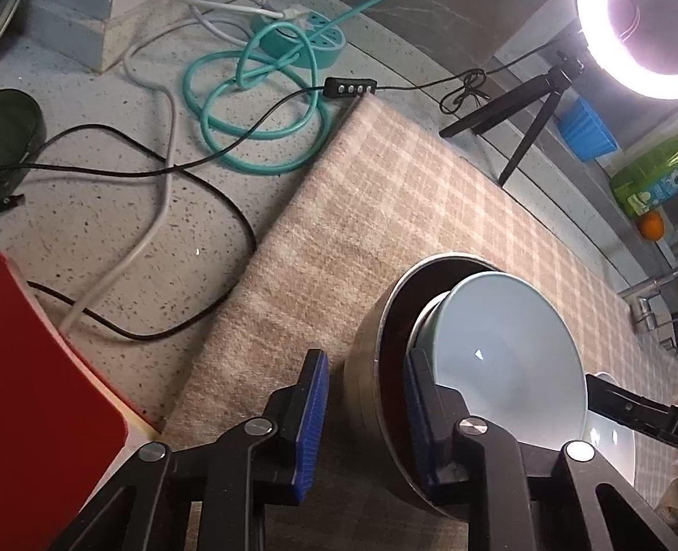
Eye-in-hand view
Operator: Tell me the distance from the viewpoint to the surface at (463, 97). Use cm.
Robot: Its depth is about 36.3 centimetres.
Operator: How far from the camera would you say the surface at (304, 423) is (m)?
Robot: Around 0.083 metres.
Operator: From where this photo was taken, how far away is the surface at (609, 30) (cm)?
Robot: 22.6 centimetres.
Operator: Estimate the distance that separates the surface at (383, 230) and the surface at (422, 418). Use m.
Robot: 0.191 metres or so.
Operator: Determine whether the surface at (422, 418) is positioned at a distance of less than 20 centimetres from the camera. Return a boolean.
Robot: true
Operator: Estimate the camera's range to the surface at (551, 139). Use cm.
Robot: Maybe 45.8 centimetres.
